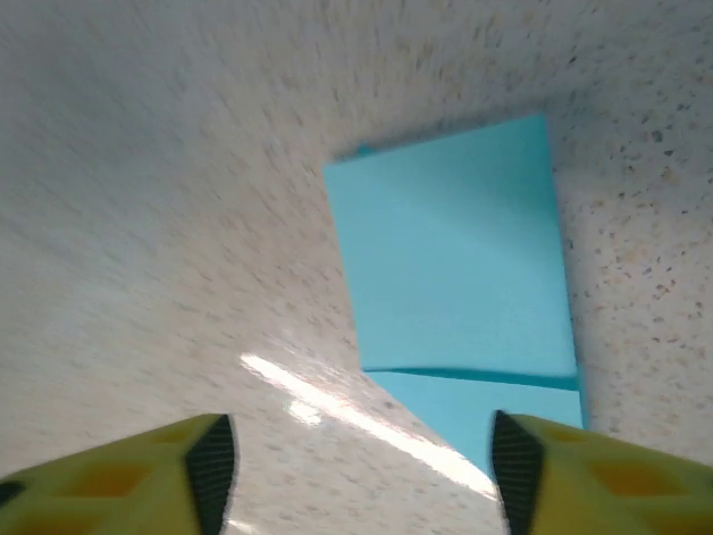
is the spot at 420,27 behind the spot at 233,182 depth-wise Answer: no
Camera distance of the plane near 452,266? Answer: I'd estimate 20 centimetres.
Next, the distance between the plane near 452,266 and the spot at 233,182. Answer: ~12 centimetres
